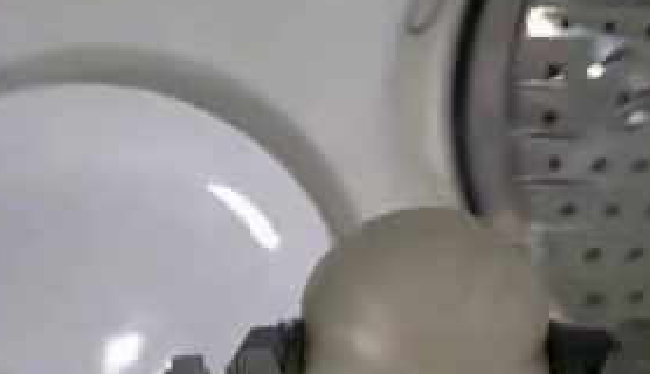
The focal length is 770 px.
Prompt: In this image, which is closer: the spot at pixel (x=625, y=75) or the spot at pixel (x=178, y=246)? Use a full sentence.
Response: Of the spot at pixel (x=625, y=75) and the spot at pixel (x=178, y=246), the camera is closer to the spot at pixel (x=625, y=75).

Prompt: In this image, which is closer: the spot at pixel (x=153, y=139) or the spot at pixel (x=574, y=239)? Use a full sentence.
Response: Of the spot at pixel (x=153, y=139) and the spot at pixel (x=574, y=239), the camera is closer to the spot at pixel (x=574, y=239).

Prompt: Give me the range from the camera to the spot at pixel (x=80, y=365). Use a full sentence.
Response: Relative to the camera, the spot at pixel (x=80, y=365) sits at a depth of 489 millimeters.

